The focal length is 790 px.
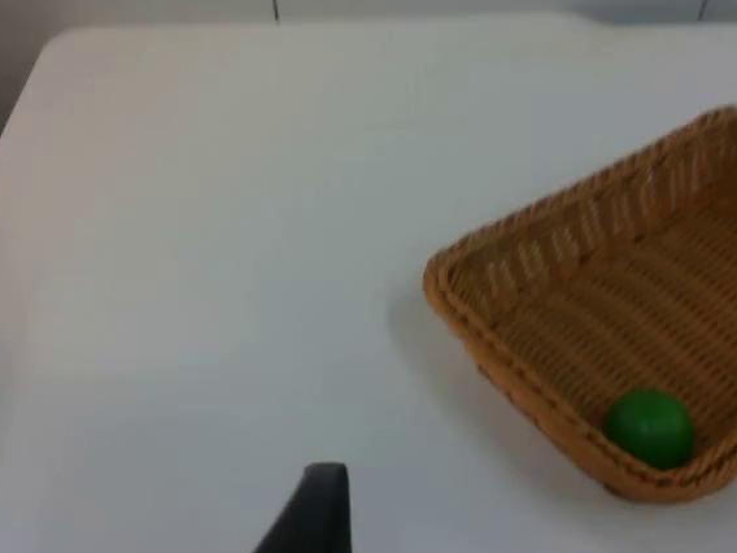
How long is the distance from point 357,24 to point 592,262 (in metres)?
0.369

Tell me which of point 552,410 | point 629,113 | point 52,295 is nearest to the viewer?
point 552,410

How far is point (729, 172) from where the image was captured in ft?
1.896

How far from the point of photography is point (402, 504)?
0.427 metres

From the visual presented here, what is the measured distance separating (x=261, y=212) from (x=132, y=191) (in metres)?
0.104

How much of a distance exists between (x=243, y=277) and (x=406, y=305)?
11.5 centimetres

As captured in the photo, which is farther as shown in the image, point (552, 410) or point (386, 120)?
point (386, 120)

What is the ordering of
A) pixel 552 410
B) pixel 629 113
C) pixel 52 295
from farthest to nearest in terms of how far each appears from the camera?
pixel 629 113 → pixel 52 295 → pixel 552 410

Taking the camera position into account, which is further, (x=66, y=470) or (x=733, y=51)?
(x=733, y=51)

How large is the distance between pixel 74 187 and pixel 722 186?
48.2 cm

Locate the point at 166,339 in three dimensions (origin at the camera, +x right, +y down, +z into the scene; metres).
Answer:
(-0.129, 0.040, 0.510)

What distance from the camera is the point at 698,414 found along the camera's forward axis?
1.498 feet

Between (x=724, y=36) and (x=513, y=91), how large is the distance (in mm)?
216

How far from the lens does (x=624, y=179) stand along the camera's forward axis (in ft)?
1.692

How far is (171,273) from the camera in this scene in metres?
0.551

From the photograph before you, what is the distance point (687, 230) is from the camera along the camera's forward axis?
561mm

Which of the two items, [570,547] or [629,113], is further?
[629,113]

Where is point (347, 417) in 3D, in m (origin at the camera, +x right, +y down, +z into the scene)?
(-0.013, 0.083, 0.466)

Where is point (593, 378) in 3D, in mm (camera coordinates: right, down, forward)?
(135, 61, 476)

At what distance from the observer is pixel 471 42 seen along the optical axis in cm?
74.8

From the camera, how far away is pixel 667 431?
15.98 inches

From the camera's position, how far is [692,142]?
543 millimetres

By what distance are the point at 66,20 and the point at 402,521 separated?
61.7 centimetres
